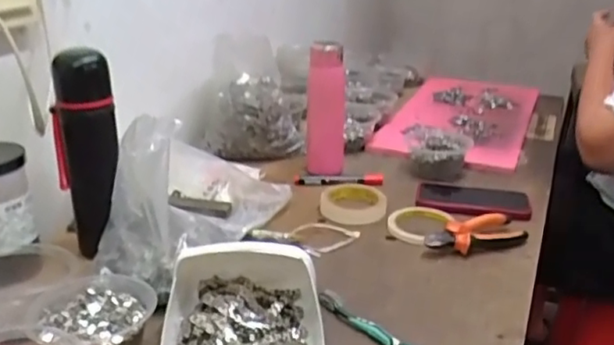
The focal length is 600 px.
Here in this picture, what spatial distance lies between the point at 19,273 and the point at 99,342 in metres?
0.216

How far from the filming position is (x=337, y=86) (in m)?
1.049

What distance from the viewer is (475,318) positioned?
0.654 meters

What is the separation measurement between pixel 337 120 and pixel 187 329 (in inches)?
25.32

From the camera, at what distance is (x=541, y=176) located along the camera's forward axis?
103.6cm

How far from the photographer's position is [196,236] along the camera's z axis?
72.6cm

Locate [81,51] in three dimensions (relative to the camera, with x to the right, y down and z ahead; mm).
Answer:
(-256, -137, 685)

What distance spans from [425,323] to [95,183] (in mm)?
426

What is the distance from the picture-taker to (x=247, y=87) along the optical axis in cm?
101.3

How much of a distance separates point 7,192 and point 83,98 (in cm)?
13.4

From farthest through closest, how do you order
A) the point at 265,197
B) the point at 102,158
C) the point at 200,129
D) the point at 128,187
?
the point at 200,129, the point at 265,197, the point at 102,158, the point at 128,187

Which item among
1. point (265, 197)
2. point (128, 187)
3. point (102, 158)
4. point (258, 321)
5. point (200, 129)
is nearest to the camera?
point (258, 321)

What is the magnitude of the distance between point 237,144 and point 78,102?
15.46 inches

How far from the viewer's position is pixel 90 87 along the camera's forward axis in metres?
0.697

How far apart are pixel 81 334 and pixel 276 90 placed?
0.635 m

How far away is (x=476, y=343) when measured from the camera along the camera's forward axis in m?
0.620

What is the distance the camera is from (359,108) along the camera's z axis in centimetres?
123.1

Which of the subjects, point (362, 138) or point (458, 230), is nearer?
point (458, 230)

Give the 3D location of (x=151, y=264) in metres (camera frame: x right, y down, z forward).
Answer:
(-0.172, 0.102, 0.664)

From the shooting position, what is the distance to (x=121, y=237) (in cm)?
68.6

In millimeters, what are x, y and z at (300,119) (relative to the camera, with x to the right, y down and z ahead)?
(-14, -108, 1237)

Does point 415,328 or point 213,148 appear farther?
point 213,148

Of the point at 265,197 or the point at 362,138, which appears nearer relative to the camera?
the point at 265,197
